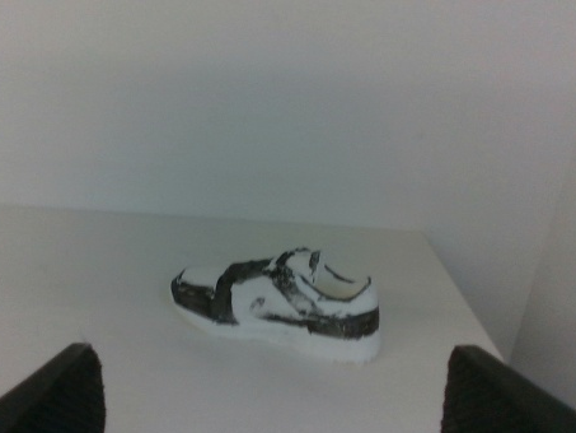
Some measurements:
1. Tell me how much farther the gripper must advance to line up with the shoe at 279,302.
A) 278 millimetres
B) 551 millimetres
A)
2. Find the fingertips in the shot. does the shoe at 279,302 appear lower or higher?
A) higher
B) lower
A)
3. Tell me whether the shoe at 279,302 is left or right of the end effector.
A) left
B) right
B)
